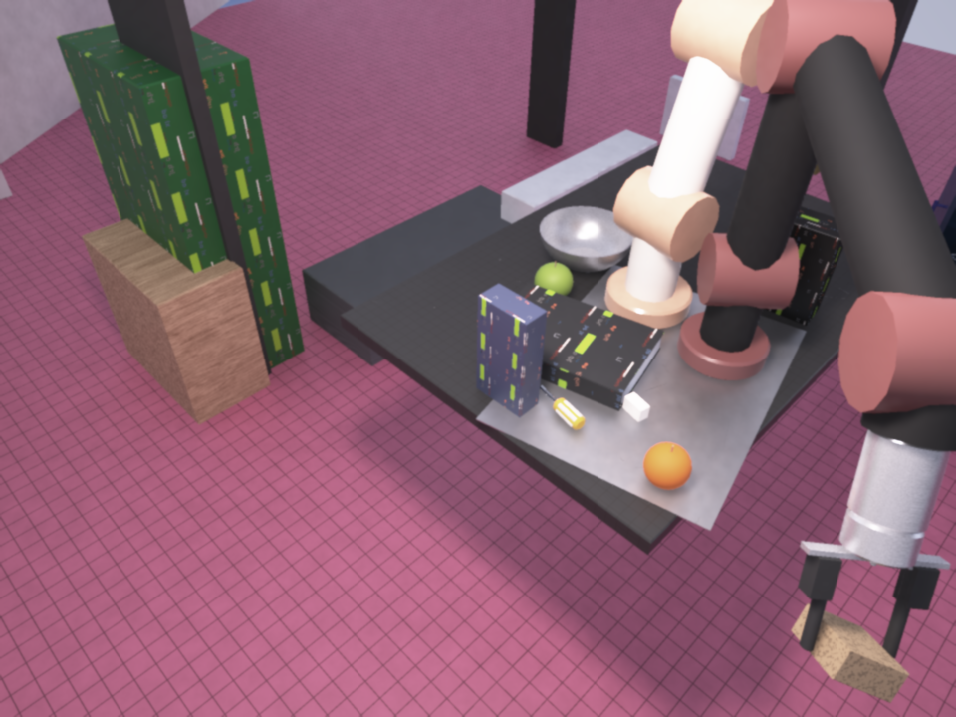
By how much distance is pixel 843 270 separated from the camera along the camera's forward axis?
132.3 centimetres

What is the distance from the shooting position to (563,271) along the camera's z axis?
121.0 cm

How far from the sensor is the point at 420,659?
156.7 cm

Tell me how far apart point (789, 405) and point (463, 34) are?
4098 mm

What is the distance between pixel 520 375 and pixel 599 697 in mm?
881

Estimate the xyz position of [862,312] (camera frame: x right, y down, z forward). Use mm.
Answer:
(329, -40, 626)

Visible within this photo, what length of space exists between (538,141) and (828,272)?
2.484 metres

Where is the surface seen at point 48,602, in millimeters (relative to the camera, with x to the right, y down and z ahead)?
(-970, 552, 1653)

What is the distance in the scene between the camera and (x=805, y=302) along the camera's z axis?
1180mm

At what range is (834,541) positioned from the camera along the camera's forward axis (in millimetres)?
1806

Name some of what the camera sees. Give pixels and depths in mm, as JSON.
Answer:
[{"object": "block", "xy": [636, 406], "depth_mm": 1022}, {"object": "box", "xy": [853, 657], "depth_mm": 632}]

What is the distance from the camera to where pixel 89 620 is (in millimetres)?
1622

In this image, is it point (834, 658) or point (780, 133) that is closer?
point (834, 658)

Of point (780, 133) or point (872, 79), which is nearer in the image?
point (872, 79)

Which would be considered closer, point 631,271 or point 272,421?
point 631,271

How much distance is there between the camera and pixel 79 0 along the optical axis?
11.716 ft

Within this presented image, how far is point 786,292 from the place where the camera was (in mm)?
1000

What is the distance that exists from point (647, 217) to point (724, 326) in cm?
19.5
